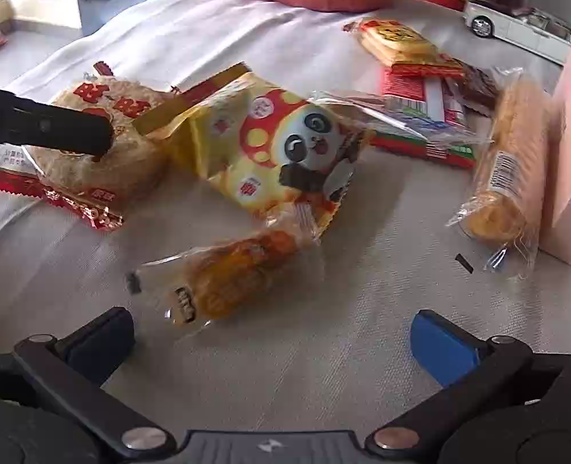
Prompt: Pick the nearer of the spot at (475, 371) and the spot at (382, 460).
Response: Closer: the spot at (382, 460)

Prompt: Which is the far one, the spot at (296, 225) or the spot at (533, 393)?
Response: The spot at (296, 225) lies farther out.

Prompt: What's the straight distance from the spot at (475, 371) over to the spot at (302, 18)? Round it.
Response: Estimated: 14 inches.

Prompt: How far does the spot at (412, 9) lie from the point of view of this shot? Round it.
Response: Maybe 15 inches.

